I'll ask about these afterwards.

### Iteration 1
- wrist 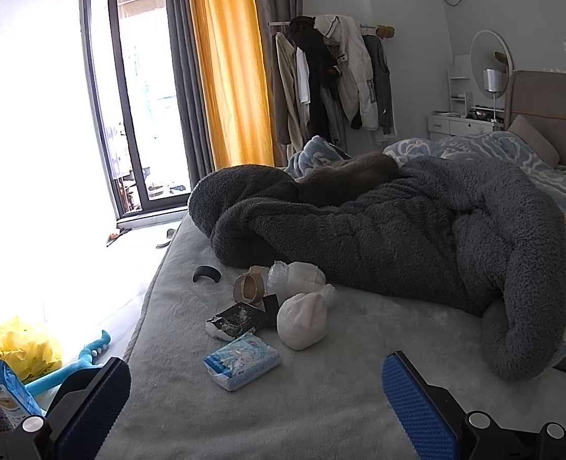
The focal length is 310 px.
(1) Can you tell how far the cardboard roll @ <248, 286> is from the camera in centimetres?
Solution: 47.0 centimetres

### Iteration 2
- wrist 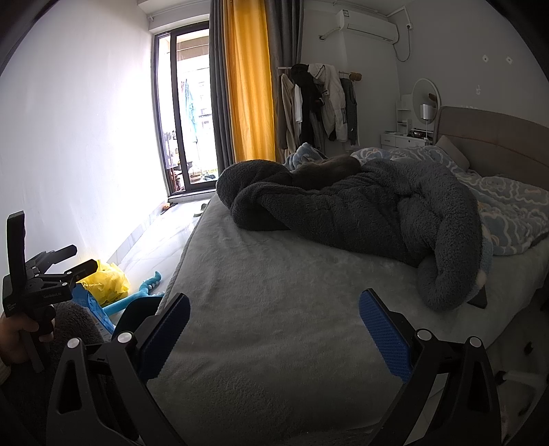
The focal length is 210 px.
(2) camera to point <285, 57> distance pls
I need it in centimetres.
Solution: 164.5 centimetres
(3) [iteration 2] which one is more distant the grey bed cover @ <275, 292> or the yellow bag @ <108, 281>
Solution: the yellow bag
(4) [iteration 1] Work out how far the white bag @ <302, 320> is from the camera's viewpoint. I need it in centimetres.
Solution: 35.0 centimetres
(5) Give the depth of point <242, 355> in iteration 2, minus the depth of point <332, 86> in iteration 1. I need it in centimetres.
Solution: -172.1 centimetres
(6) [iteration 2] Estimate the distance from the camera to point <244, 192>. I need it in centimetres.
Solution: 53.9 centimetres
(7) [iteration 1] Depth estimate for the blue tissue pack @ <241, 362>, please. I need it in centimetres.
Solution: 31.2 centimetres
